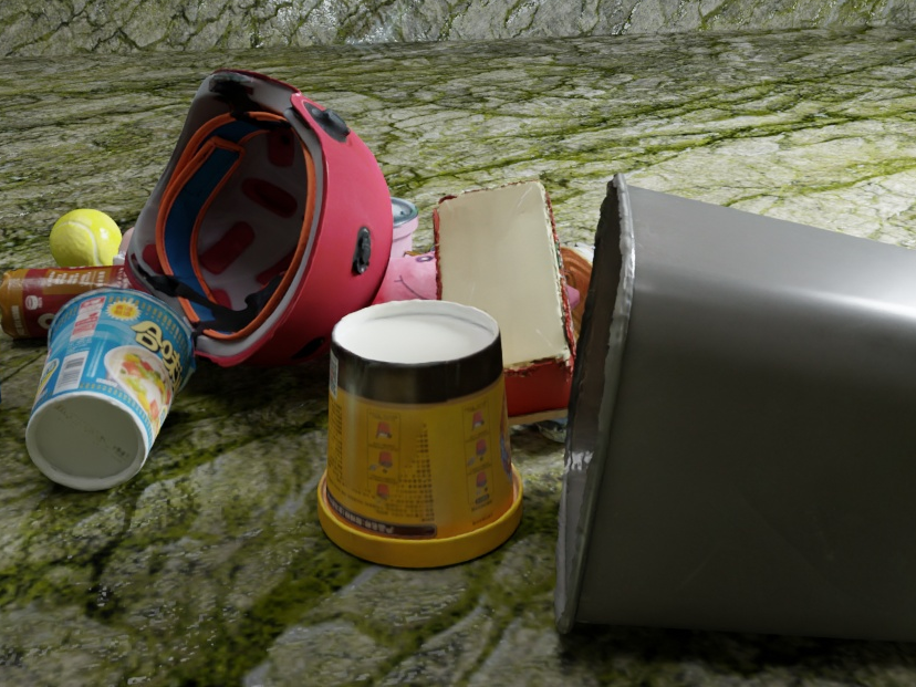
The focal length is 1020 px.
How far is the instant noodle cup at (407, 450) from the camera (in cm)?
57.0
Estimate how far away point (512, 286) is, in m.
0.644
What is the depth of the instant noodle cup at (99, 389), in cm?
64.2
